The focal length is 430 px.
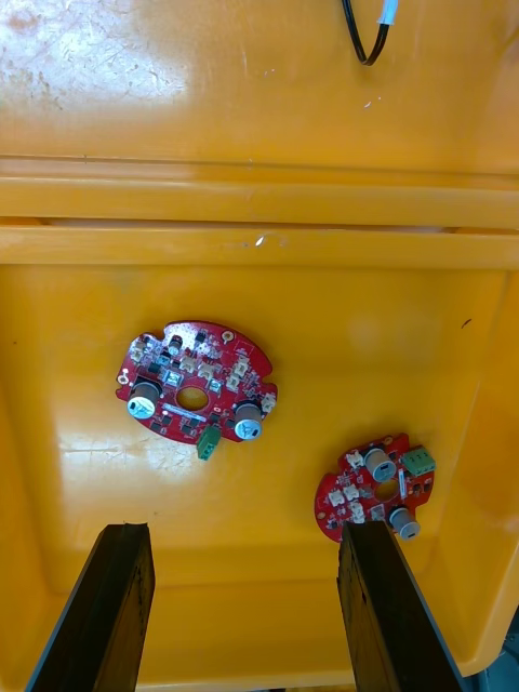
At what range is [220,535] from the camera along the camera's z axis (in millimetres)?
313

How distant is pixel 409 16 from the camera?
196 millimetres

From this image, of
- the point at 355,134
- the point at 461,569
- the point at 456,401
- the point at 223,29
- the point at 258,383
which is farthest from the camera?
the point at 461,569

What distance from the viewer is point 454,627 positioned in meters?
0.30

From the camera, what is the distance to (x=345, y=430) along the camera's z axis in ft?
0.93

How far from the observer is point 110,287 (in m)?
0.23

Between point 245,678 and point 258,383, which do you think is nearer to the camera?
point 258,383

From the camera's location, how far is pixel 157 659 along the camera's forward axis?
290 mm

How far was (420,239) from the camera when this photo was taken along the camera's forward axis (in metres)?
0.17

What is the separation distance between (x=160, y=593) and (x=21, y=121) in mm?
331

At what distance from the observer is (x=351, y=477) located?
0.924 ft

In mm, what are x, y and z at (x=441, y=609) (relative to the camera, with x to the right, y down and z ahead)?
(146, 207, 318)

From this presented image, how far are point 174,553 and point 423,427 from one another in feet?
0.67

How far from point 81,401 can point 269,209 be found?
0.17 metres

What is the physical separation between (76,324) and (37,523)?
15.9 cm

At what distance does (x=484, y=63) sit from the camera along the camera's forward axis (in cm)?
20.5

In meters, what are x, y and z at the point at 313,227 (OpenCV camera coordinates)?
(0.025, -0.043, 0.169)

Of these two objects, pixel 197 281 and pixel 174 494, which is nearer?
pixel 197 281

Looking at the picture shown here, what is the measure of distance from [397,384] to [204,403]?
0.403ft

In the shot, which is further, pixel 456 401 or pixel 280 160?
pixel 456 401

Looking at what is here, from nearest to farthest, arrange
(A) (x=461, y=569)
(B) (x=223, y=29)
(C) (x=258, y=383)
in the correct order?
(B) (x=223, y=29) < (C) (x=258, y=383) < (A) (x=461, y=569)

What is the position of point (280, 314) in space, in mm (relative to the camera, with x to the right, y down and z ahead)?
(18, -12, 246)

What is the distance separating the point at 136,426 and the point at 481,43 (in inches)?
10.97
